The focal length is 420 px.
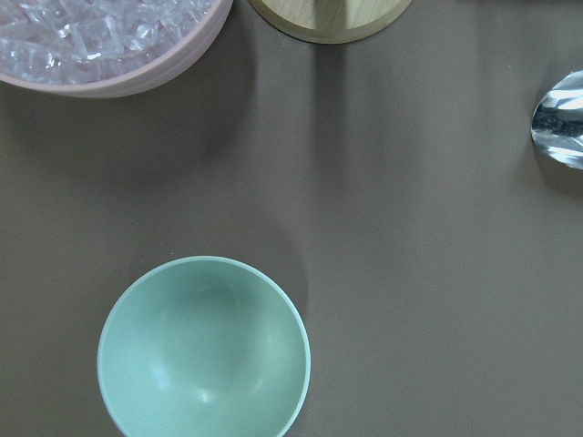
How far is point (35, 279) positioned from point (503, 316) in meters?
0.362

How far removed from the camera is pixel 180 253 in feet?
1.071

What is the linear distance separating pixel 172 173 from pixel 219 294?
0.100 m

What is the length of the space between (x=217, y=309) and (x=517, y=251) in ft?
0.773

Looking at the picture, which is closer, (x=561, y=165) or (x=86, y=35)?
(x=86, y=35)

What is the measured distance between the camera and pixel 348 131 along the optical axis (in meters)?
0.328

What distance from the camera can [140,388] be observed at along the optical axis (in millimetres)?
292

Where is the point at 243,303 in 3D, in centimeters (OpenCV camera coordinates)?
(-3.7, 6.5, 31.8)

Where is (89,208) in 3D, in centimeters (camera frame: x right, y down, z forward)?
(-15.7, -0.6, 32.5)

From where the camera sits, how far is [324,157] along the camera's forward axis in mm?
327

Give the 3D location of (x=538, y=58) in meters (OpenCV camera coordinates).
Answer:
(0.193, -0.124, 0.329)

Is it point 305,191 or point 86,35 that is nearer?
point 86,35

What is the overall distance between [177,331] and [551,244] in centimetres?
29.6

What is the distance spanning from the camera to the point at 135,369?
295mm

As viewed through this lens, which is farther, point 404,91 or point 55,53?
point 404,91

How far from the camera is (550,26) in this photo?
0.330 meters

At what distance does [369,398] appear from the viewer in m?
0.322

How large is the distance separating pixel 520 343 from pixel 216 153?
0.277 m

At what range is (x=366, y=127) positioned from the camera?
32.8cm

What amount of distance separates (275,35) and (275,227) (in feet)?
0.491

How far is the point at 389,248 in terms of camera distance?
32.6 centimetres
